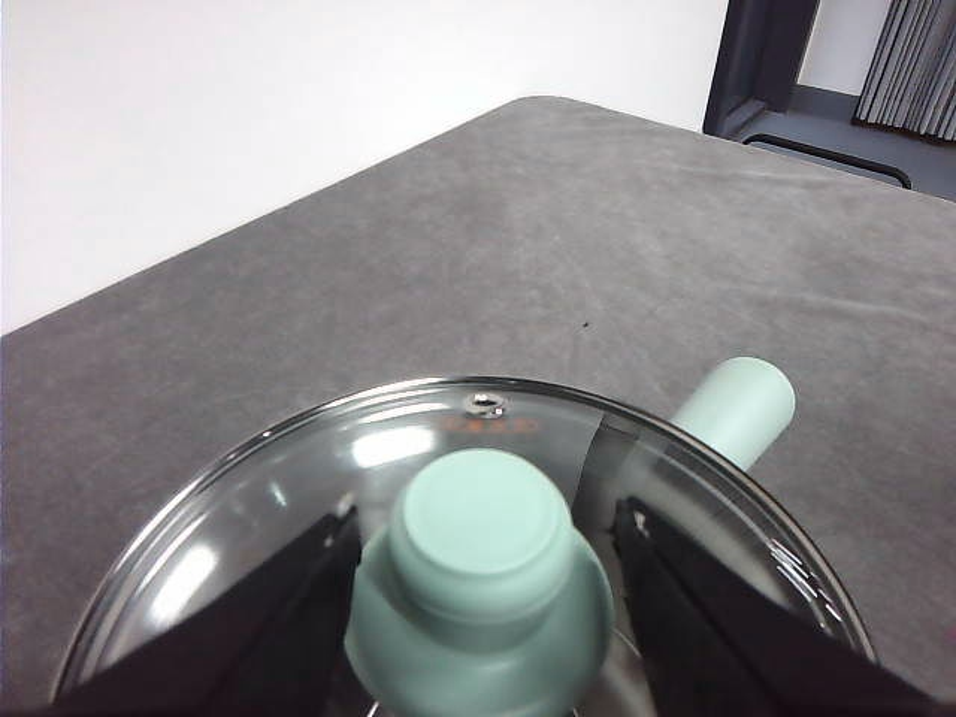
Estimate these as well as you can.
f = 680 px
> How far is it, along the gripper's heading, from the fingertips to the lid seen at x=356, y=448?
6.0 cm
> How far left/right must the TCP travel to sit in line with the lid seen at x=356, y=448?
3.7 cm to the left
